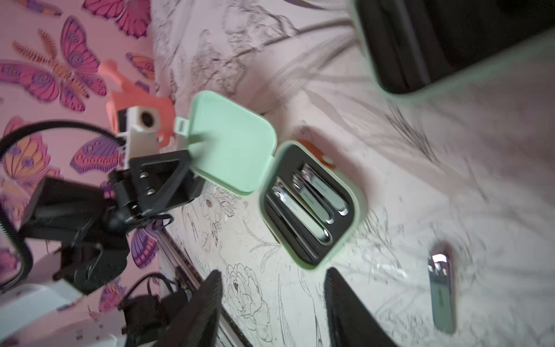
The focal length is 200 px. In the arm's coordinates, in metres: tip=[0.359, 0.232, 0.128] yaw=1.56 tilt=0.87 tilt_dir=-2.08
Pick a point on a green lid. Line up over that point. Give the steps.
Green lid: at (232, 139)
Spot straight below the gripper: (367, 222)
Gap right in the picture ≈ -0.143 m
Gap up in the picture ≈ 0.071 m
Picture right, in the arm's axes = (cos(yaw), sin(yaw)) = (cos(1.56), sin(1.56)) = (0.011, 1.000)
Picture up, in the arm's axes = (-sin(yaw), cos(yaw)) = (-1.000, 0.011)
Move = gap right × picture right + gap up × picture up = -0.143 × (0.011, 1.000) + 0.071 × (-1.000, 0.011) = (-0.073, -0.142) m
Target = tip + move = (0.359, 0.232) + (-0.073, -0.142) = (0.286, 0.090) m
Length of the move = √((-0.073)² + (-0.142)²) = 0.160 m
Lined up before moving (within 0.02 m)? 0.160 ≥ 0.02, so no
